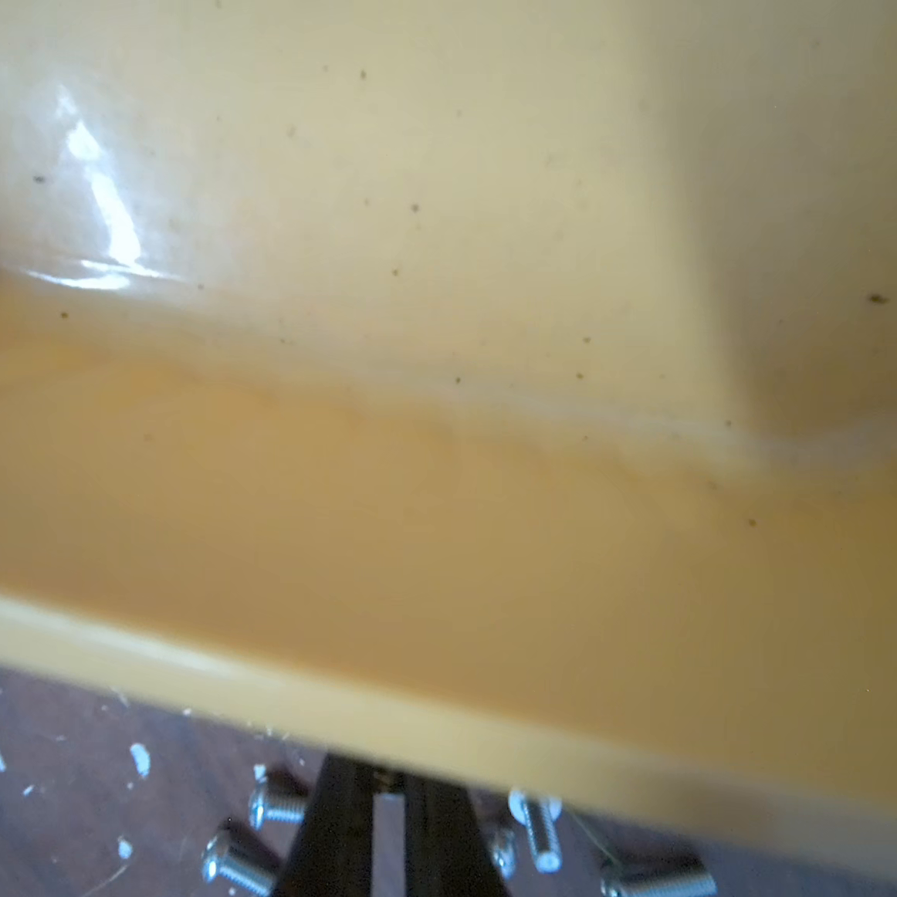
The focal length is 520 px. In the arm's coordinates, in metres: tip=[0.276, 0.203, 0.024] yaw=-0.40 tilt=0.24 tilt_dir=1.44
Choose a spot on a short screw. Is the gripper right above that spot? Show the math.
Short screw: at (633, 892)
Going straight down, the gripper lands at: (385, 686)
Offset right in the image ≈ 0.055 m
Offset up in the image ≈ -0.043 m
Image right, in the arm's axes = (cos(yaw), sin(yaw)) = (cos(-0.40), sin(-0.40)) = (0.921, -0.389)
Image up, in the arm's axes = (-sin(yaw), cos(yaw)) = (0.389, 0.921)
Move = offset right × image right + offset up × image up = 0.055 × (0.921, -0.389) + (-0.043) × (0.389, 0.921) = (0.034, -0.061) m
New position = tip + move = (0.276, 0.203) + (0.034, -0.061) = (0.310, 0.142) m
Length of the move = √(0.034² + (-0.061)²) = 0.070 m
Lined up (within 0.02 m)? 0.070 ≥ 0.02, so no
